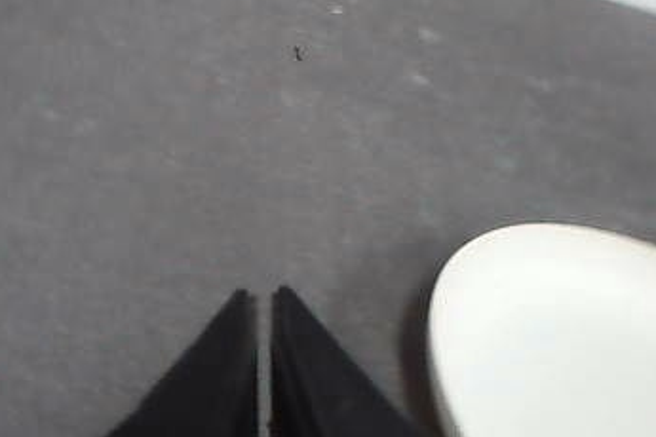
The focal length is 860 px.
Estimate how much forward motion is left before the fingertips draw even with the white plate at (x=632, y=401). 16.1 cm ahead.
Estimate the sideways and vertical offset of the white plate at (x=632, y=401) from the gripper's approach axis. The gripper should go 13.6 cm to the right and 14.6 cm down.
